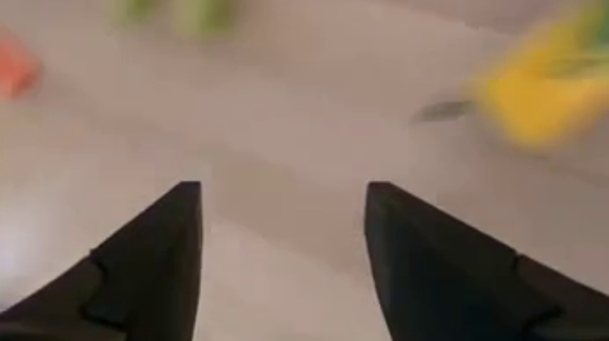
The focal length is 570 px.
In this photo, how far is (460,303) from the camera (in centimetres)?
7.6

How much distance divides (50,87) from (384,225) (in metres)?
0.335

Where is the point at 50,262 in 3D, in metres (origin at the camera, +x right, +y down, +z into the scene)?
(-0.192, 0.070, 0.421)

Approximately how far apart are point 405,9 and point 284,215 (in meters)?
0.128

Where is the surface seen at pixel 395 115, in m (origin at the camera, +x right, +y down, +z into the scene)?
(0.042, -0.027, 0.279)

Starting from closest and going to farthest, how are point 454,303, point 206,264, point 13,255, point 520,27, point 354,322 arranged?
1. point 454,303
2. point 520,27
3. point 354,322
4. point 206,264
5. point 13,255

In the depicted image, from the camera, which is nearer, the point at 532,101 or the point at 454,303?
the point at 454,303

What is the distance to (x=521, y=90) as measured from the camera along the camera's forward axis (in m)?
0.184

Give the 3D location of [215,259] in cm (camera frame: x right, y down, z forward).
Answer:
(-5.5, 5.3, 35.1)

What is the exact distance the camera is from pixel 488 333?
7.0 centimetres

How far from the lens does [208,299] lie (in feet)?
1.191

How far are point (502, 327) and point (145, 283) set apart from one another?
1.57 inches

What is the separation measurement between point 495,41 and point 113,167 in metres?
0.242

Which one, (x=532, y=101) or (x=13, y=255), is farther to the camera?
(x=13, y=255)

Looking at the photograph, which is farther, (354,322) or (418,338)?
(354,322)

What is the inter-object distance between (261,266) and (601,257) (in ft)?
0.556

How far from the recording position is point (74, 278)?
67mm

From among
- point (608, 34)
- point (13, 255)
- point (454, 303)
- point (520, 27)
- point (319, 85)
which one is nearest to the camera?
point (454, 303)

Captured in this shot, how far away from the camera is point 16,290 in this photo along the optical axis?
452 millimetres

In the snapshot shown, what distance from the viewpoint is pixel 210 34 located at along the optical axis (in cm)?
30.7

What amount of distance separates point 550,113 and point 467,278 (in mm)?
125

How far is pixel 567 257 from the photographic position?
26.7 cm

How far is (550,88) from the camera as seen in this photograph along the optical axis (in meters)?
0.181
